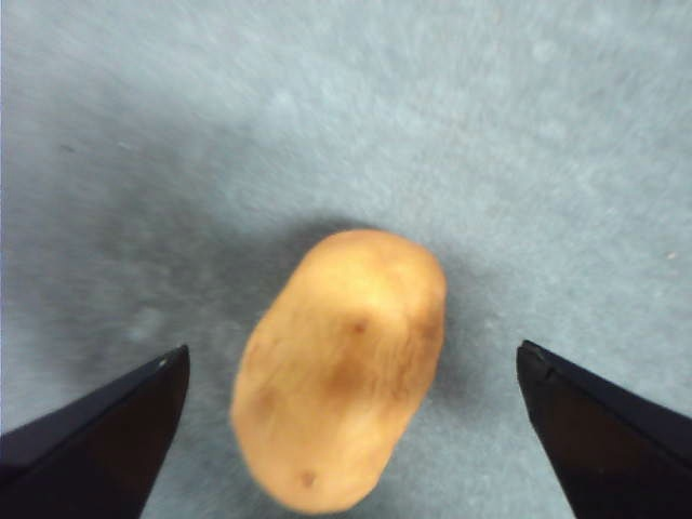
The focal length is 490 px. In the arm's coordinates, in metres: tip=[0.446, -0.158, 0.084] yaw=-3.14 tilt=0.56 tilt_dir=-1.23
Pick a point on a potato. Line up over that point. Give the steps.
Potato: at (341, 369)
Where the gripper would land: (360, 358)
Error right in the image ~ -0.006 m
Error up in the image ~ -0.003 m
Image right, in the arm's axes = (cos(yaw), sin(yaw)) = (cos(-3.14), sin(-3.14)) = (-1.000, -0.002)
Image up, in the arm's axes = (-sin(yaw), cos(yaw)) = (0.002, -1.000)
Move = error right * image right + error up * image up = -0.006 * (-1.000, -0.002) + (-0.003) * (0.002, -1.000) = (0.006, 0.003) m
Goal = tip + move = (0.446, -0.158) + (0.006, 0.003) = (0.452, -0.155) m
Distance to move = sqrt(0.006**2 + 0.003**2) = 0.007 m
Lined up to begin with (within 0.02 m)? 0.007 < 0.02, so yes
